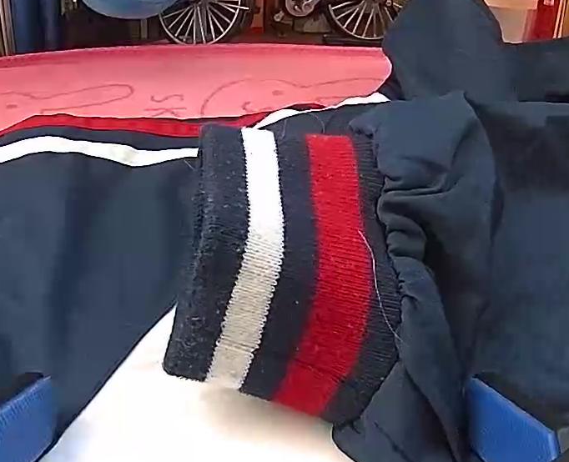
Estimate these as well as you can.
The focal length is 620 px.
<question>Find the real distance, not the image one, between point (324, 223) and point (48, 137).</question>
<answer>My estimate is 5.1 inches.</answer>
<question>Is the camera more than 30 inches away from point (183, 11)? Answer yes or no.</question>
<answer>no</answer>
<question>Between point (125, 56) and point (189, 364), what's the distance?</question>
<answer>9.3 inches or so.</answer>
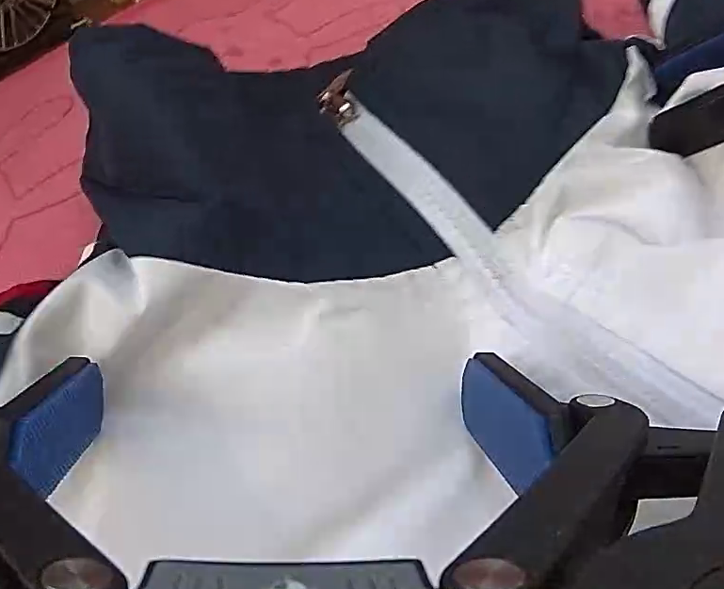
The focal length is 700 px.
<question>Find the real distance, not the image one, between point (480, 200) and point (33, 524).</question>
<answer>My estimate is 5.9 inches.</answer>
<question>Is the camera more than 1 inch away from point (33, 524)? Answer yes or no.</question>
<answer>yes</answer>
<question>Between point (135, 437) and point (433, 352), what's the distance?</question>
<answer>2.7 inches or so.</answer>
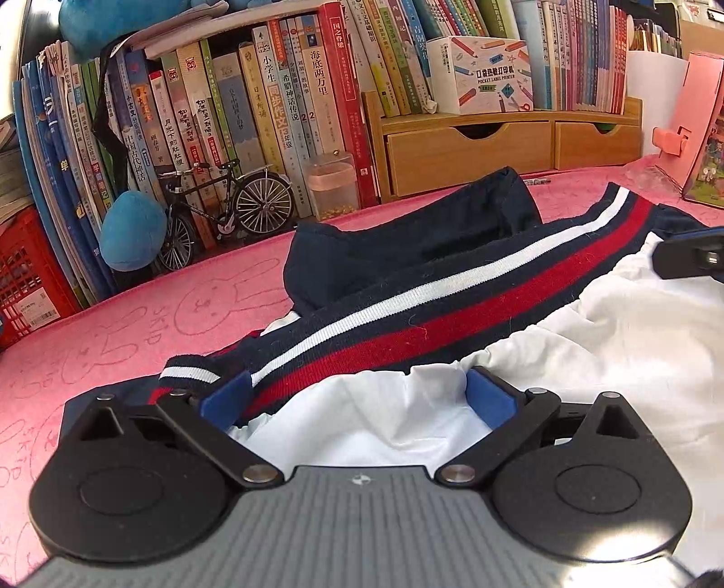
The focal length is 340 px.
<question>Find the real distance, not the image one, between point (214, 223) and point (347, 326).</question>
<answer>My estimate is 9.8 inches.</answer>
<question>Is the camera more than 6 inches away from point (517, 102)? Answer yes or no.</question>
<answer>yes</answer>
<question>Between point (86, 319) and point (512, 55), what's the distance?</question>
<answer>22.0 inches or so.</answer>
